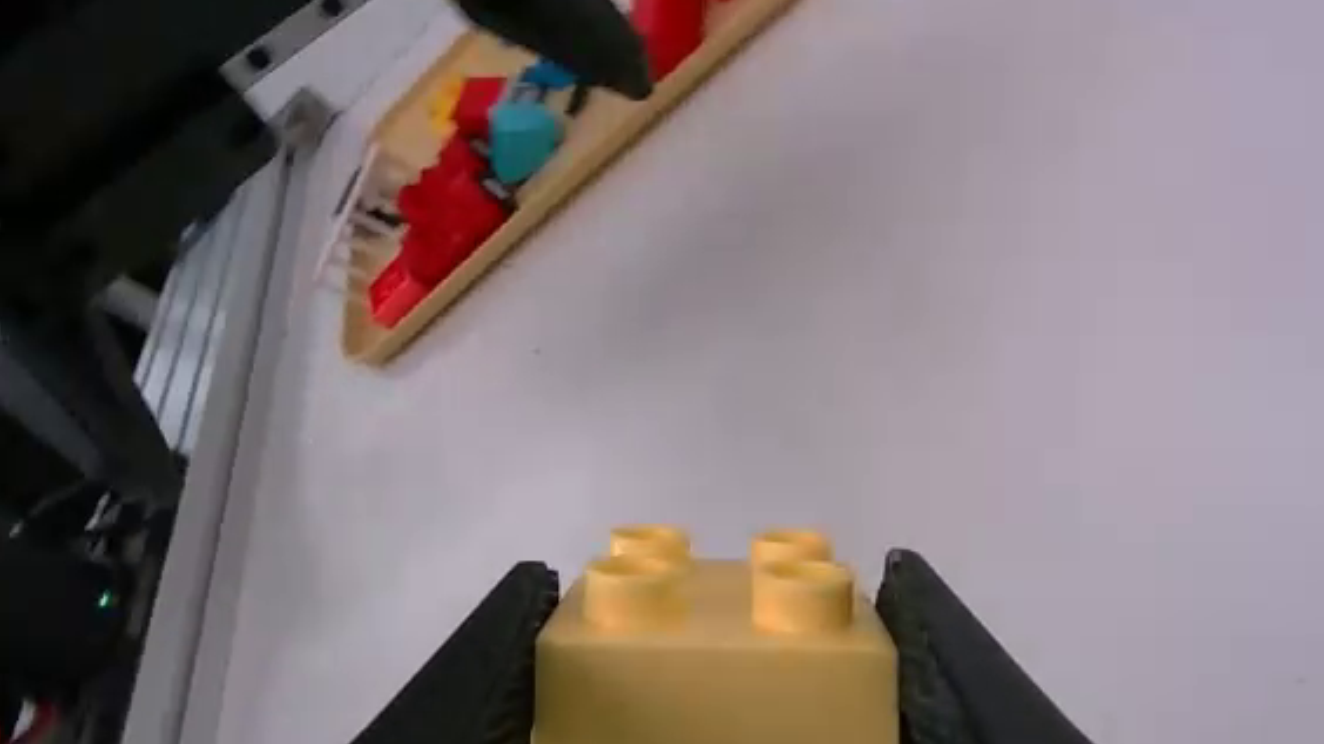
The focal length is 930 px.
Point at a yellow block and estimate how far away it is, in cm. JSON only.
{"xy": [712, 693], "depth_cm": 7.8}
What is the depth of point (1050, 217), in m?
0.272
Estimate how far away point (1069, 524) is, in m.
0.221
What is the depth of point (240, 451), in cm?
53.2
